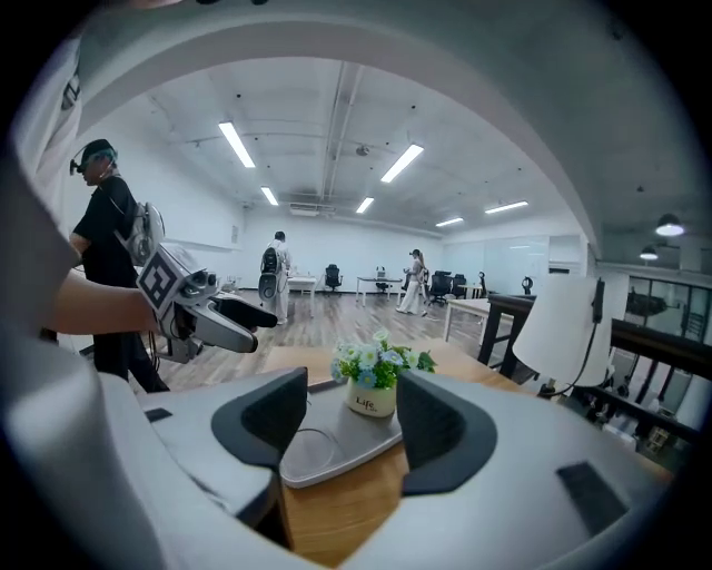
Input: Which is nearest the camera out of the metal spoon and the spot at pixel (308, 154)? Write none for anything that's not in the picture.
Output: none
